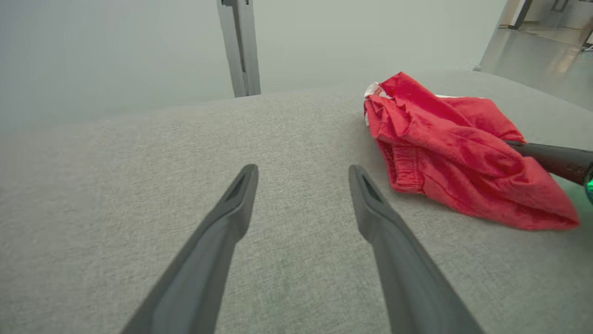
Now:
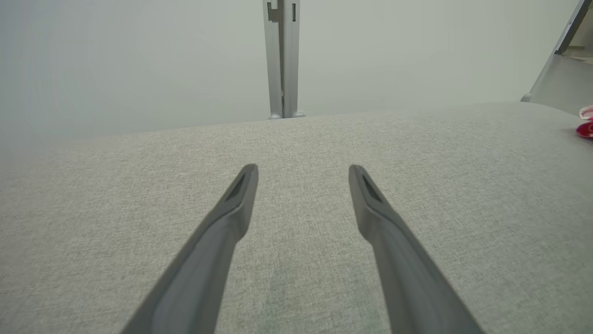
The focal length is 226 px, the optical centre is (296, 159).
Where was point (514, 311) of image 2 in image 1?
[406, 217]
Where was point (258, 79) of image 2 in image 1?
[218, 62]
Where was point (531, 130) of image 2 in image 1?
[458, 91]
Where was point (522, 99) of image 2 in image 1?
[474, 69]
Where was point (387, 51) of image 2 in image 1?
[342, 30]
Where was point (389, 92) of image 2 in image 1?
[348, 70]
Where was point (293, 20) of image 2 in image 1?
[247, 3]
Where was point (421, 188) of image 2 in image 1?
[348, 138]
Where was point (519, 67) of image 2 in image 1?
[466, 40]
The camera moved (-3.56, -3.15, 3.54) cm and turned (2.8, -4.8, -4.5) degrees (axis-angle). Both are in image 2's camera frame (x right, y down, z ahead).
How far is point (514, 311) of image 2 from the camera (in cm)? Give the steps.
In image 1: (406, 217)
Lens distortion: too large to triangulate
Depth by eye ≈ 12.5 cm
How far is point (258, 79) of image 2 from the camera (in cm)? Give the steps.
In image 1: (218, 62)
Lens distortion: small
Without the rotation = (218, 62) rotated by (-2.8, 4.8, 4.5) degrees = (247, 72)
Disparity in x = 247 - 258 = -11 px
Pixels from centre = 247 - 296 = -49 px
Depth = (focal length · move right - pixels from centre · move ahead) / disparity = (226 · (-3.56) - (-49) · 3.54) / (-11) = (-804.56 - (-173.46)) / (-11) = -631.1 / (-11) = 57.4 cm
